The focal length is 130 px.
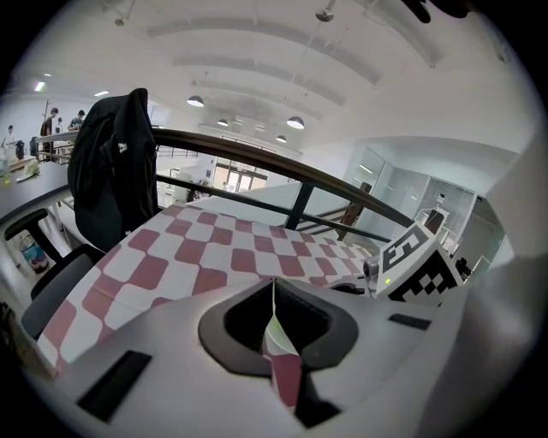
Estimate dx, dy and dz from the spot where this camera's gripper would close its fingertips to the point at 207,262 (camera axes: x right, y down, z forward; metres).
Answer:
(-0.162, 0.052, 0.169)

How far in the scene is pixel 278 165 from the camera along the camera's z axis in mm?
521

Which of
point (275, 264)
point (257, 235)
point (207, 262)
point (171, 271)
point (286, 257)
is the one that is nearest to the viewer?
point (171, 271)

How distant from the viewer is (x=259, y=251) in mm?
377

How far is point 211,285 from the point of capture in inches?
9.09

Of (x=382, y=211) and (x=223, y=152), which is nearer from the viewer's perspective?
(x=223, y=152)

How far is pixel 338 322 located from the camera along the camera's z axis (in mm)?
49

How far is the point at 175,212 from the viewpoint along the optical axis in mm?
402

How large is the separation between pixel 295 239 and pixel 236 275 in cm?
29.5

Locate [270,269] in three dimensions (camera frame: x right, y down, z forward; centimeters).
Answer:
(-0.7, 13.8, 32.5)

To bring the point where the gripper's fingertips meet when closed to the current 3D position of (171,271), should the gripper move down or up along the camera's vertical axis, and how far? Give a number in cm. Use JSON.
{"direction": "down", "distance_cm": 6.0}

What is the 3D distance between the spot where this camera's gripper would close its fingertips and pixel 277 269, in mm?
243

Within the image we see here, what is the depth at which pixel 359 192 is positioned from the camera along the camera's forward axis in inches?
23.96

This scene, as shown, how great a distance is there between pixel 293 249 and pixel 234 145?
47.0cm

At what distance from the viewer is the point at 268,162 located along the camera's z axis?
0.515 metres

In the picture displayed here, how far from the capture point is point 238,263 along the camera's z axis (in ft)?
1.024

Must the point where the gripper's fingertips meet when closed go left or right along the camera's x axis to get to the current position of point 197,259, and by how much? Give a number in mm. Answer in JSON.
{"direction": "left", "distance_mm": 187}

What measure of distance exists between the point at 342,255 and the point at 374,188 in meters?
4.061

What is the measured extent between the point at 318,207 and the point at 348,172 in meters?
1.772

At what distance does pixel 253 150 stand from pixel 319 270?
516 mm

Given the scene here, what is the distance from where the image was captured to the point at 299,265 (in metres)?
0.375

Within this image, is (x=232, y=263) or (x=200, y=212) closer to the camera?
(x=232, y=263)

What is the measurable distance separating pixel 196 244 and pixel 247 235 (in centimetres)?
16.9

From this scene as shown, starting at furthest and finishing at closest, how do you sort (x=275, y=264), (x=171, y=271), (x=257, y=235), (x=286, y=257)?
(x=257, y=235)
(x=286, y=257)
(x=275, y=264)
(x=171, y=271)

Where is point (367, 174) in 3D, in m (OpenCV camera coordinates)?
(2.825, -1.276, 3.230)

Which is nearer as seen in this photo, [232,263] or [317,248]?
[232,263]

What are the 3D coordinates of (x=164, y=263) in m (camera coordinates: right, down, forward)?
(-0.236, 0.101, 0.226)
